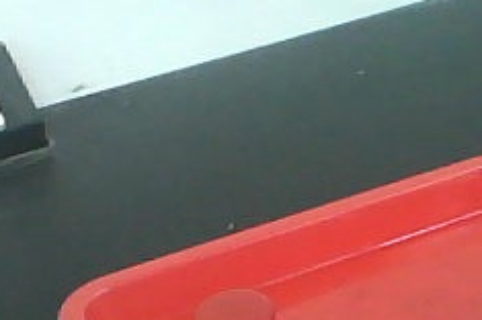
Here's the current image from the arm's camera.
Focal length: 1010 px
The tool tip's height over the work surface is 10.0in.
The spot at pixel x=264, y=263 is 0.7in above the work surface.
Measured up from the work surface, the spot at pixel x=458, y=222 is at 0.0in.
